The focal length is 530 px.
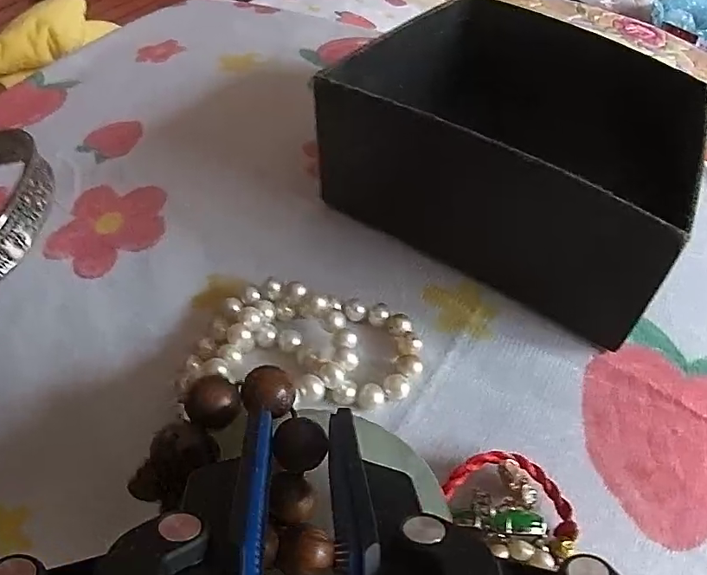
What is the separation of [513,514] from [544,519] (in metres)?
0.02

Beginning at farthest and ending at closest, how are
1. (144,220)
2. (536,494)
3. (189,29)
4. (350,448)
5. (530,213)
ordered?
(189,29)
(144,220)
(530,213)
(536,494)
(350,448)

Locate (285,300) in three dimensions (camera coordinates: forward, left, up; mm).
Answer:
(167, 21, -4)

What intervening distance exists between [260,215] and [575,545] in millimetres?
161

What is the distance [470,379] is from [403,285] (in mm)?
42

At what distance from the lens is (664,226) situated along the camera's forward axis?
0.12 m

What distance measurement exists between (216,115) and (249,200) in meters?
0.07

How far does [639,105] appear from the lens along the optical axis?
0.21 m

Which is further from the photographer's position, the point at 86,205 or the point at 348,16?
the point at 348,16

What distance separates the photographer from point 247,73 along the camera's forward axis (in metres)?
0.28

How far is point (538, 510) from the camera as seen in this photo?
0.13 metres

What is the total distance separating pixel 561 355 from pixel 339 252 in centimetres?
8.6

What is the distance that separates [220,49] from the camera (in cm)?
31.0

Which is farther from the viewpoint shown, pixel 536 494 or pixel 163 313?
pixel 163 313

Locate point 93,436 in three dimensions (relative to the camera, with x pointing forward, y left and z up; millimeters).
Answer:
(142, 77, -45)

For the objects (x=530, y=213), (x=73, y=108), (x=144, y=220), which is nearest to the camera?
(x=530, y=213)

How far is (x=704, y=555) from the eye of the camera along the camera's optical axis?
11.9 centimetres

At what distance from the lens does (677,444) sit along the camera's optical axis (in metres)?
0.14

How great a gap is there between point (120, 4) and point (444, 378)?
3.050 ft

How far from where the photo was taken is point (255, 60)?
0.974ft

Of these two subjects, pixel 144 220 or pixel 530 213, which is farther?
pixel 144 220

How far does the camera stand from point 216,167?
0.741 feet

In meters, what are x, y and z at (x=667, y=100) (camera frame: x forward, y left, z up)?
(0.203, -0.146, 0.084)
